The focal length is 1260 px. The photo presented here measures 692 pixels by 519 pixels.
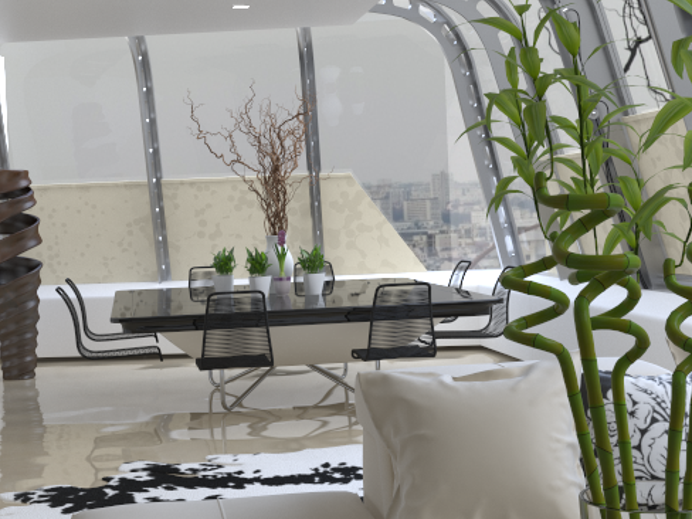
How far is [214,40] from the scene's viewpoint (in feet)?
38.2

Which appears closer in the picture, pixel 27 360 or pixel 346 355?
pixel 346 355

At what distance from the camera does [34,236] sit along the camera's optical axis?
10879 mm

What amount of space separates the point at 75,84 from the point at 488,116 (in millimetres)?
10781

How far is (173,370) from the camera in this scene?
1113cm

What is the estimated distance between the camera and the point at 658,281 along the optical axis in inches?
342

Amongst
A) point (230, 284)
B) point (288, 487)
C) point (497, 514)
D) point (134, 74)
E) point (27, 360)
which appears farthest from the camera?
point (134, 74)

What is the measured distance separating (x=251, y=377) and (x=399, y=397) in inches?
284

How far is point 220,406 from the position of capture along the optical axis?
8.97m

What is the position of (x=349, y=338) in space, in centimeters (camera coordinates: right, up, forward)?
(2, -52, 834)

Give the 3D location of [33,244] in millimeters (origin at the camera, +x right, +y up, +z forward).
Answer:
(-2700, 129, 10824)

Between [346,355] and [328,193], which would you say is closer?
[346,355]

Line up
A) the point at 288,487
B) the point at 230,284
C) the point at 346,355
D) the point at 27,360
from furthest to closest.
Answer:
the point at 27,360, the point at 230,284, the point at 346,355, the point at 288,487

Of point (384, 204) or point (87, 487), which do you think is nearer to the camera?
point (87, 487)

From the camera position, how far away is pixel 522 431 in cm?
316

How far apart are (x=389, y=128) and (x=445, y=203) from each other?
919 mm

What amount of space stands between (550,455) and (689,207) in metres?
5.25

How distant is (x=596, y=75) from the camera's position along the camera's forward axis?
28.1 ft

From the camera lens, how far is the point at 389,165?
1205 cm

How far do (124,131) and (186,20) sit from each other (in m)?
2.49

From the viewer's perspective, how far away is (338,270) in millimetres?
12351

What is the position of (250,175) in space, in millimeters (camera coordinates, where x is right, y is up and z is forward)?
(-928, 818, 12156)

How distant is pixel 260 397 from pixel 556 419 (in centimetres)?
623
